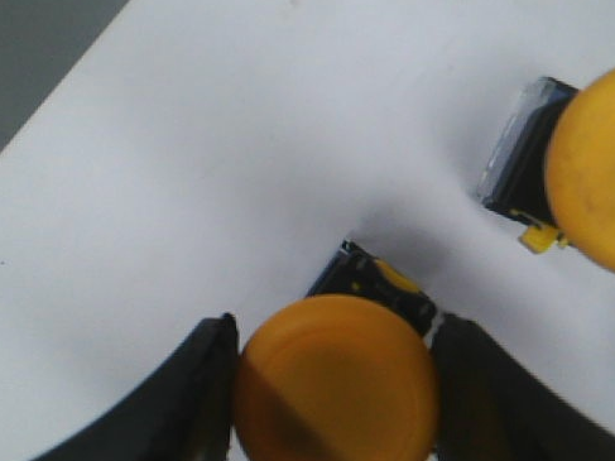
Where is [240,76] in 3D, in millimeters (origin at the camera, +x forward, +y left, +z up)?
(182, 20, 45)

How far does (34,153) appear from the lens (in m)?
0.191

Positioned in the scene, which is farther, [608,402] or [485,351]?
[608,402]

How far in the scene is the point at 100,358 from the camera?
7.70 inches

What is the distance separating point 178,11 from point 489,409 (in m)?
0.142

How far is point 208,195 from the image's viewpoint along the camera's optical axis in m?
0.187

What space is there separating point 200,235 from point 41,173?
0.168ft

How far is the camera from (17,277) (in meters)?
0.196

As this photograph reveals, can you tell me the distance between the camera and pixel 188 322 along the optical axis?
0.629ft

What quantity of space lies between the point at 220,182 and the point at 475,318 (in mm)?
86

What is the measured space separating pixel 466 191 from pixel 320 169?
43 mm

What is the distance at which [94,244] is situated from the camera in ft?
0.630

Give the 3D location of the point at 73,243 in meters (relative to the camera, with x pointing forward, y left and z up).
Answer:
(0.193, 0.071, -0.004)

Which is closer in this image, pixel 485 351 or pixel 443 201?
pixel 485 351

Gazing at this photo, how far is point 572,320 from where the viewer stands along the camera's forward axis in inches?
7.05

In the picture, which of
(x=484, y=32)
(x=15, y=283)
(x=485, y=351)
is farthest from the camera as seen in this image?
(x=15, y=283)

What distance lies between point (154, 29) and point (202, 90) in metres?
0.022

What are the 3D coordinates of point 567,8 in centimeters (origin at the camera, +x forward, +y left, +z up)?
(17.0, -7.3, 6.2)

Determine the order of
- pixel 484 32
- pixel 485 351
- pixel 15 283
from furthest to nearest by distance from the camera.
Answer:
pixel 15 283, pixel 484 32, pixel 485 351

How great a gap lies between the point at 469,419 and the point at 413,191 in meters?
0.088

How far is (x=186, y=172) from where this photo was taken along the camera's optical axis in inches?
7.35

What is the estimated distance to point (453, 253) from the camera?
18.1 cm

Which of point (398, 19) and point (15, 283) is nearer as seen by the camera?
point (398, 19)
